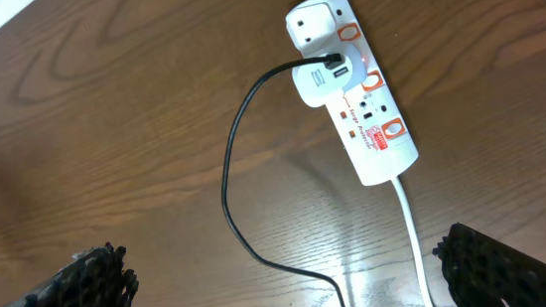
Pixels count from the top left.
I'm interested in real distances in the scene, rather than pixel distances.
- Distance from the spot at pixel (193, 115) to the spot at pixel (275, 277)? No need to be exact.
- Around 24 centimeters.
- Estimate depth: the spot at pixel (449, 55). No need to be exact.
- Looks like 33 centimeters.
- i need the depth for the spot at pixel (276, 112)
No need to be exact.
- Its depth is about 39 centimeters.
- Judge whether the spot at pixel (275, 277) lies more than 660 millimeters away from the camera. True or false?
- False
